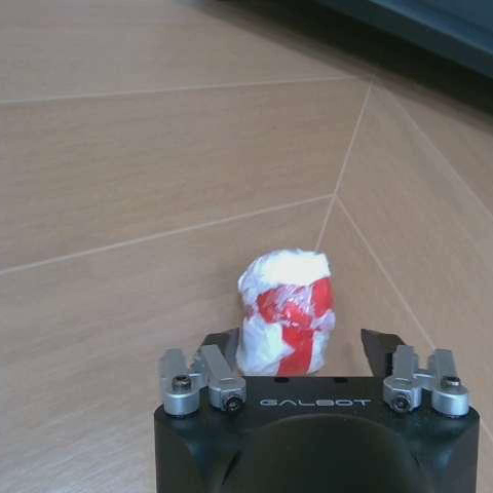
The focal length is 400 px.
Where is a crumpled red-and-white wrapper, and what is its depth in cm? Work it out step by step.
Position in the image: (287, 311)
Endpoints: (246, 312), (334, 314)
Span in the image = sqrt((334 - 246)^2 + (314 - 312)^2) = 88 px
Actual span: about 4.5 cm
Distance from the camera = focal length * actual span / span in the image = 400 * 4.5 / 88 = 20.5 cm
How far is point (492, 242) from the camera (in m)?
0.338
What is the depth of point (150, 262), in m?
0.244
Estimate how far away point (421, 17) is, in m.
0.356
